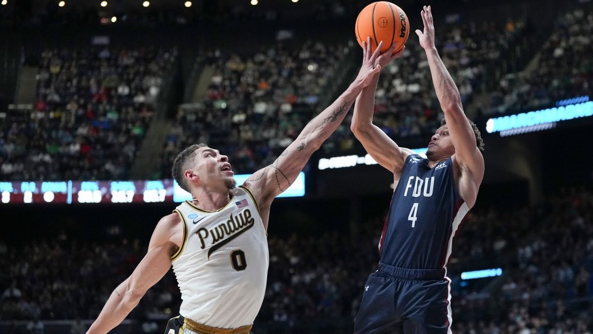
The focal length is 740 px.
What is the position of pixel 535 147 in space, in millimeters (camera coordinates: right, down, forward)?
(7026, -557, 21797)

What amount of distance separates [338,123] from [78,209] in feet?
69.2

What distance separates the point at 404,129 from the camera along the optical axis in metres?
19.4

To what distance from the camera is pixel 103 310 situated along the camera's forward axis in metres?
4.35

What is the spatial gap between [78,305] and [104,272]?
1716mm

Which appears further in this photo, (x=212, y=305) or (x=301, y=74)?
(x=301, y=74)

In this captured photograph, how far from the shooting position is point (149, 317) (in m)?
18.1

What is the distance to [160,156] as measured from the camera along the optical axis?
20.9 metres

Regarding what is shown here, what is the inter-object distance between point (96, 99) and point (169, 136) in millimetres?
3113

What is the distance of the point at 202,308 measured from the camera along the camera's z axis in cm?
425

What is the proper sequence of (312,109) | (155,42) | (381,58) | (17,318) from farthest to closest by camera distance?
(155,42) > (312,109) > (17,318) > (381,58)

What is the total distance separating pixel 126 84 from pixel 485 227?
1229 centimetres

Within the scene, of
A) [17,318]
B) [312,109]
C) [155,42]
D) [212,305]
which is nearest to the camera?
[212,305]

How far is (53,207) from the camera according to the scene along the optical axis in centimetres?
2253

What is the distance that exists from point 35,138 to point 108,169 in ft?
7.71

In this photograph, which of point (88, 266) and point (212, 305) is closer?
point (212, 305)

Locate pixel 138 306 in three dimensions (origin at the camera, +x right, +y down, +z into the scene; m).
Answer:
(-4.01, 3.54, 18.78)

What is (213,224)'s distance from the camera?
4.32 meters

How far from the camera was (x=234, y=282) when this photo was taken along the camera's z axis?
13.9 ft

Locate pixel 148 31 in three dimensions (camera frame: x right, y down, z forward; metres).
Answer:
(-5.52, -5.04, 27.62)

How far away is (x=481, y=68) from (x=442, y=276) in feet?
56.2

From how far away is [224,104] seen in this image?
22.4m

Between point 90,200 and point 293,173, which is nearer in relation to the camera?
point 293,173
